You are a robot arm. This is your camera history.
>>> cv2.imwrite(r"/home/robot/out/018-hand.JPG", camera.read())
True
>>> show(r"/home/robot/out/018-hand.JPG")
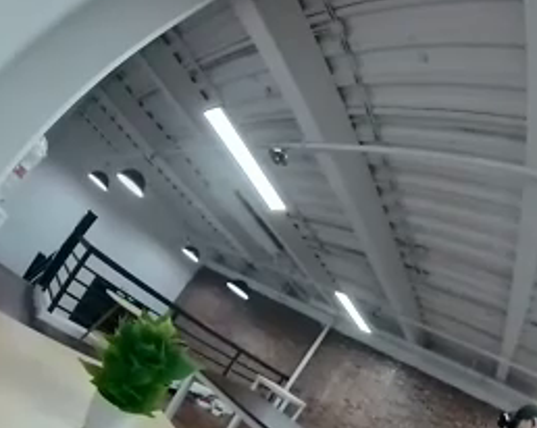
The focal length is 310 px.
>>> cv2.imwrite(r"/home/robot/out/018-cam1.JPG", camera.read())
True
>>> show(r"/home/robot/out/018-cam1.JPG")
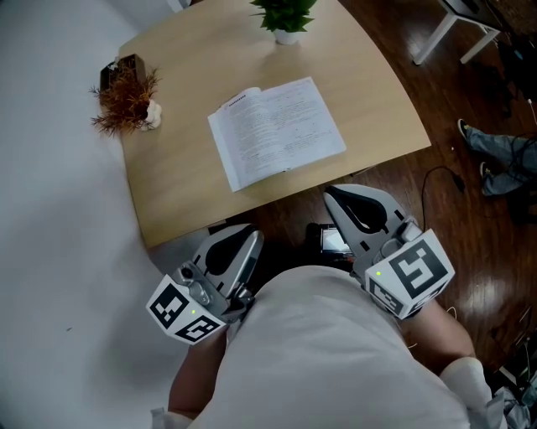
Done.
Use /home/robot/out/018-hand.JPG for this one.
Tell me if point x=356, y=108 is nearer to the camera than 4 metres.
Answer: Yes
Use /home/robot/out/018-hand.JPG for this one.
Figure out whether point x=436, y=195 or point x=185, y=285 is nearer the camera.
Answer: point x=436, y=195
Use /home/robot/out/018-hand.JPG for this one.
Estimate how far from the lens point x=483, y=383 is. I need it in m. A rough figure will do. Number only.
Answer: 3.4
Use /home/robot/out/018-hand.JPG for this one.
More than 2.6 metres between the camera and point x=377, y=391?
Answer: Yes
